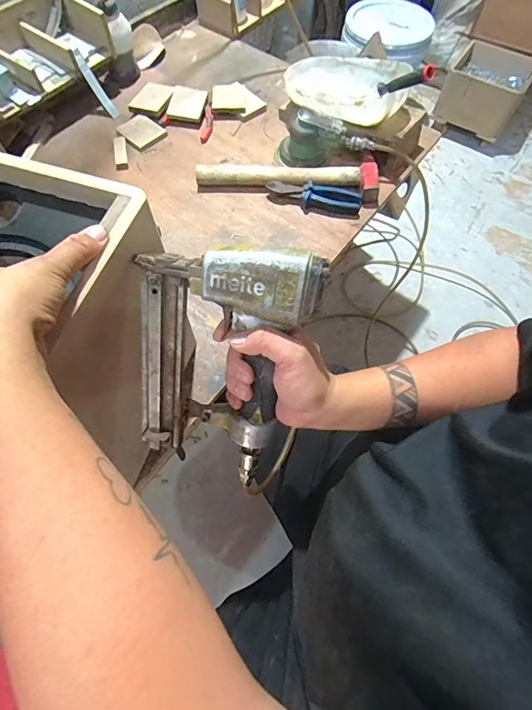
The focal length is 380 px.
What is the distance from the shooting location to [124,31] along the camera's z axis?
0.777 m

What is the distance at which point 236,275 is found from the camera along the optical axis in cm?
30.8

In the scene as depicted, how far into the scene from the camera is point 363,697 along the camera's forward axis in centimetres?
25.2

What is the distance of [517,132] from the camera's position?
1525 mm

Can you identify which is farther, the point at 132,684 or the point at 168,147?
the point at 168,147

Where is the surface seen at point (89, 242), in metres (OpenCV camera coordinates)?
(-0.139, -0.089, 0.297)

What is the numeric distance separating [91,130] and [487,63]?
152.6cm

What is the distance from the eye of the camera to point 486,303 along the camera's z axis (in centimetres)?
122.1

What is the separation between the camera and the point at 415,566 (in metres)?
0.272

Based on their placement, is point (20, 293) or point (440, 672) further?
point (20, 293)

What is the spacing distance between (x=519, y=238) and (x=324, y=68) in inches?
37.72

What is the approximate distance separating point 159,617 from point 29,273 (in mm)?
218

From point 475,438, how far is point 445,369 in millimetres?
94

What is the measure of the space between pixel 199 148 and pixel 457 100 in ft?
3.830

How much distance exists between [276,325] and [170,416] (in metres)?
0.162

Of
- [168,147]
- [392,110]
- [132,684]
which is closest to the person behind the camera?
[132,684]

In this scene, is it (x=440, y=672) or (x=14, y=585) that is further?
(x=440, y=672)

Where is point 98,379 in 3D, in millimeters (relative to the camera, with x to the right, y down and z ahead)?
(-156, 22, 352)

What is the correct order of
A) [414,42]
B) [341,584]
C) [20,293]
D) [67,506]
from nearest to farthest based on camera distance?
1. [67,506]
2. [20,293]
3. [341,584]
4. [414,42]

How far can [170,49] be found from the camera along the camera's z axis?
908 mm

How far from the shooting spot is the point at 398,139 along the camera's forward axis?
28.01 inches

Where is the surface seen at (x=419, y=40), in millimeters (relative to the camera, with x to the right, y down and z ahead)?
(500, -1022, 1207)

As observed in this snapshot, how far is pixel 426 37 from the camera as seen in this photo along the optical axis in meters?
1.207
